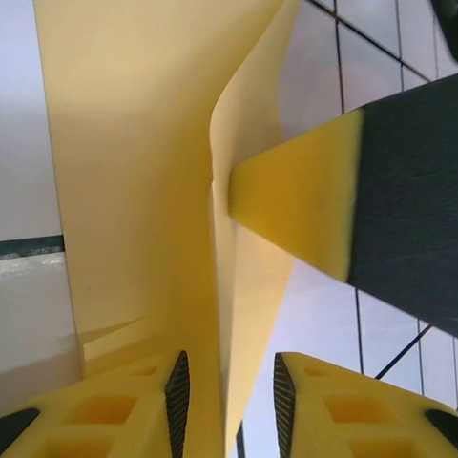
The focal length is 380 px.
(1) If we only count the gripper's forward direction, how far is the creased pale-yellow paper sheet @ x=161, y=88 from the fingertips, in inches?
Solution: 1.9 in in the pointing direction.
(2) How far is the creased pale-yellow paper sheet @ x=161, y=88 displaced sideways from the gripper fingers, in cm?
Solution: About 2.1 cm to the left.
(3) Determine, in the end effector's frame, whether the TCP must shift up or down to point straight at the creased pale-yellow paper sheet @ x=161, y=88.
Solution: Shift up.
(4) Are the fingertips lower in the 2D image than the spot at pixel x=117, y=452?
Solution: No.
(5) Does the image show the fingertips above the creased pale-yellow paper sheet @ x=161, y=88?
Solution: No.
